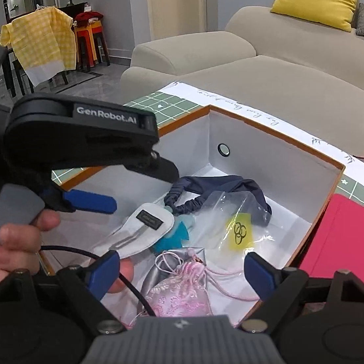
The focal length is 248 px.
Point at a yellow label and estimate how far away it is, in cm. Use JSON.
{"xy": [236, 219], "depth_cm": 29.4}
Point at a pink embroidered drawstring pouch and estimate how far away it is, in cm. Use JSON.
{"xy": [180, 298], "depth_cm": 22.1}
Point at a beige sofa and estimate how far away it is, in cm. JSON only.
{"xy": [302, 81], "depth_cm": 75.3}
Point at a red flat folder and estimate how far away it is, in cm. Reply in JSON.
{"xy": [361, 249], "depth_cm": 16.1}
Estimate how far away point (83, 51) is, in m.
2.190
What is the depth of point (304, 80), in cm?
75.7
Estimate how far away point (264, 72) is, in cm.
81.3
